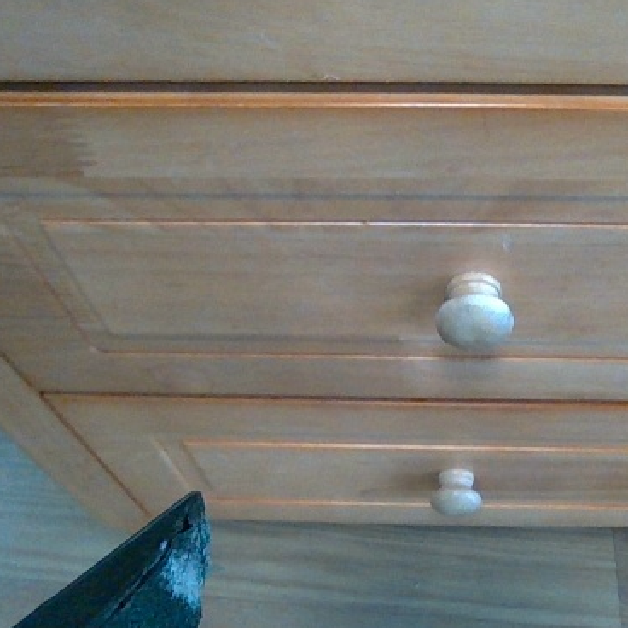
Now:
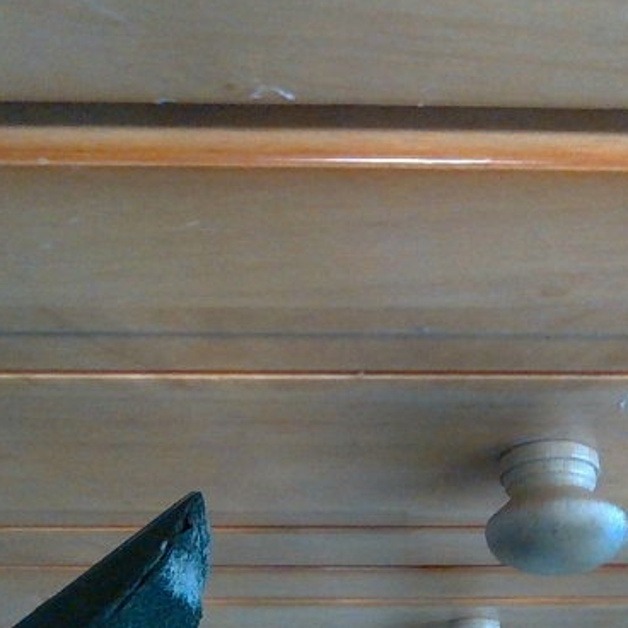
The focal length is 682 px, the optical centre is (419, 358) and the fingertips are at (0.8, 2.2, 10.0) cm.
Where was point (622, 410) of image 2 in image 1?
[504, 248]
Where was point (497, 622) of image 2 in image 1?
[471, 472]
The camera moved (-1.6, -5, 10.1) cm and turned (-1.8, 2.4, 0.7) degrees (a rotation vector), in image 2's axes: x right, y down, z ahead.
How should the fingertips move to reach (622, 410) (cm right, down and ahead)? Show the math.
In image 1: (504, 248)
Lens distortion: small
Corrected for the turn = (504, 248) rotated by (1.8, -2.4, -0.7) degrees = (474, 226)
Disparity in y = 226 - 410 = -184 px
Pixels from centre = 226 - 358 = -132 px
Depth = (focal length * move down - pixels from centre * move ahead) / disparity = (682 * (-5) - (-132) * 10.1) / (-184) = (-3410 - (-1333.2)) / (-184) = -2076.8 / (-184) = 11.3 cm
Right of the camera = (x - centre x) * depth / focal length = (622 - 419) * 11.3 / 682 = 3.4 cm
Down from the camera = (y - centre y) * depth / focal length = (410 - 358) * 11.3 / 682 = 0.9 cm
From the fingertips = (right, down, depth) - fingertips = (3.4, 0.9, 11.3) - (0.8, 2.2, 10.0) = (2.6, -1.3, 1.3) cm
Would the fingertips close on that exact spot? no
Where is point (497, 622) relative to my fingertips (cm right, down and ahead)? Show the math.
In image 1: (471, 472)
Lens distortion: small
Corrected for the turn = (471, 472) rotated by (1.8, -2.4, -0.7) degrees = (443, 449)
Disparity in y = 449 - 622 = -173 px
Pixels from centre = 449 - 358 = 91 px
Depth = (focal length * move down - pixels from centre * move ahead) / disparity = (682 * (-5) - 91 * 10.1) / (-173) = (-3410 - 919.1) / (-173) = -4329.1 / (-173) = 25.0 cm
Right of the camera = (x - centre x) * depth / focal length = (497 - 419) * 25.0 / 682 = 2.9 cm
Down from the camera = (y - centre y) * depth / focal length = (622 - 358) * 25.0 / 682 = 9.7 cm
From the fingertips = (right, down, depth) - fingertips = (2.9, 9.7, 25.0) - (0.8, 2.2, 10.0) = (2.1, 7.5, 15.0) cm
Would the fingertips close on that exact spot? no
